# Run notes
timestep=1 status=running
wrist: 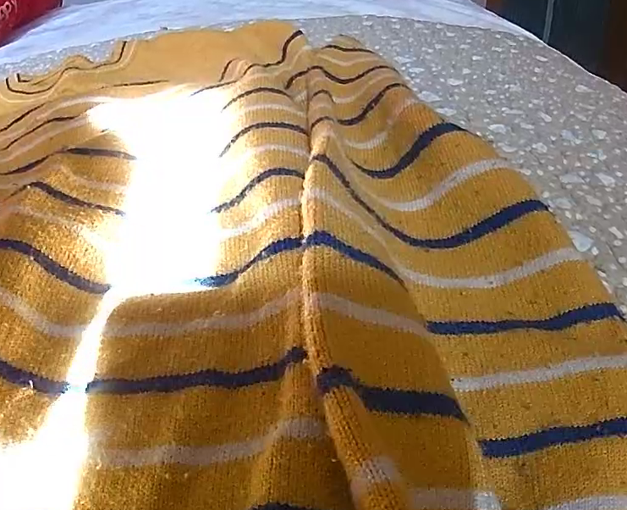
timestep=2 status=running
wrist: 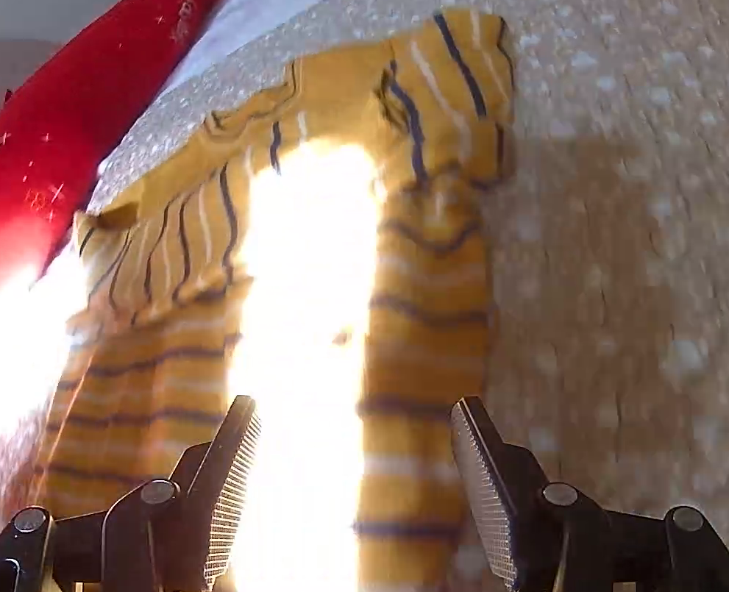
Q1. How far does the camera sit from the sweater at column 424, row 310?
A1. 18.3 centimeters

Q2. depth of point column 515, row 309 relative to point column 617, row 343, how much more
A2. 2.9 centimeters

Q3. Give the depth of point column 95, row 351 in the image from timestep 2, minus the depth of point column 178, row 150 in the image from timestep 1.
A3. 8.7 centimeters

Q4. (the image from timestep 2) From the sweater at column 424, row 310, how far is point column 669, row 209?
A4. 12.1 centimeters

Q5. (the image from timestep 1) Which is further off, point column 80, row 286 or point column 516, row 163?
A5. point column 516, row 163

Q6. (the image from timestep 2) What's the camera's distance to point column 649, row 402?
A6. 13.7 centimeters

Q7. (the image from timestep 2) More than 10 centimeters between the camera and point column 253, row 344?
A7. yes

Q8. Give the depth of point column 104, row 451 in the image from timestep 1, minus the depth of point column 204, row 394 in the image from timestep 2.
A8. -12.4 centimeters

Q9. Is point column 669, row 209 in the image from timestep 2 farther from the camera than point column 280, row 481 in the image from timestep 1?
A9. yes

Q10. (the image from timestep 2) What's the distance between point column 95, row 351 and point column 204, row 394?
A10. 16.6 centimeters

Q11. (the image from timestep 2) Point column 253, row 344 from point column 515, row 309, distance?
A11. 12.6 centimeters

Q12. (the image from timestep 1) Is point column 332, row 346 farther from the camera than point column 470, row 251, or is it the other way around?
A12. point column 470, row 251

